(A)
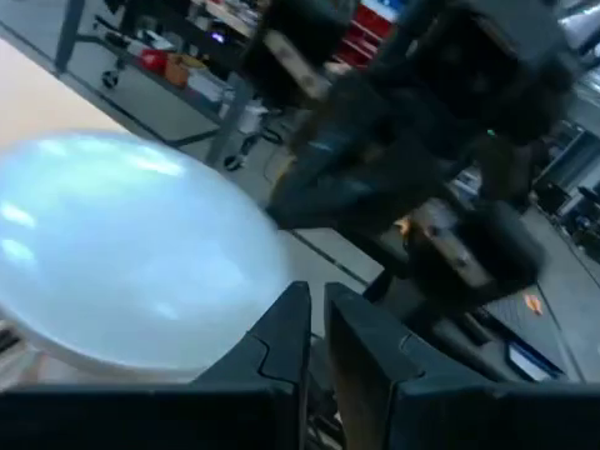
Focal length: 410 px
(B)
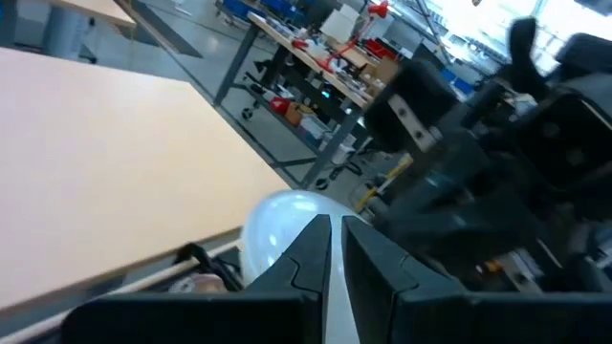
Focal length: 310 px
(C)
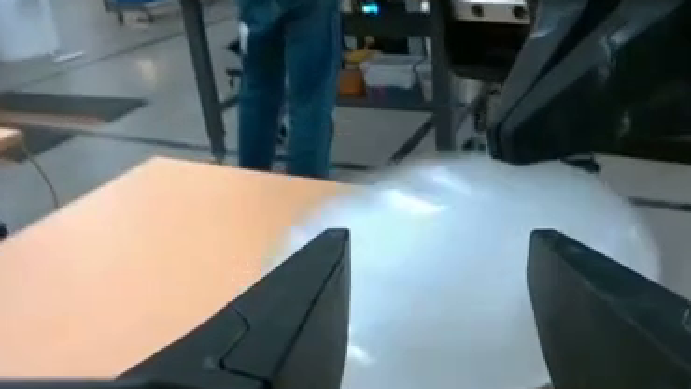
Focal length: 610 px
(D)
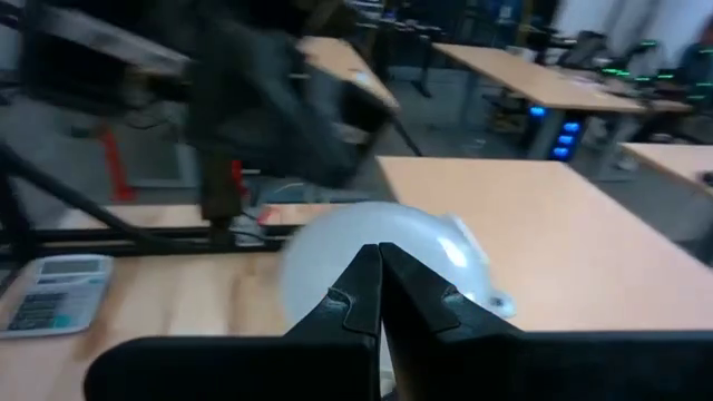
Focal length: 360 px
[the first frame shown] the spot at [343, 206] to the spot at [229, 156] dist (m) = 2.5
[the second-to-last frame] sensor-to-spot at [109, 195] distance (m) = 1.1
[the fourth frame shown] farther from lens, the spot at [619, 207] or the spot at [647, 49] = spot at [647, 49]
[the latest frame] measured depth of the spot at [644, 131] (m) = 3.0
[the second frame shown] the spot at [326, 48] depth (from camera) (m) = 2.4
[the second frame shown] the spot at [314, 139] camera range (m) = 2.5
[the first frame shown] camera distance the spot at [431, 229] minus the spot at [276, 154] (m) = -3.1
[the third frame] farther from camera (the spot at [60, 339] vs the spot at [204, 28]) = spot at [204, 28]
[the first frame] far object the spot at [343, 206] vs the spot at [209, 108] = spot at [209, 108]
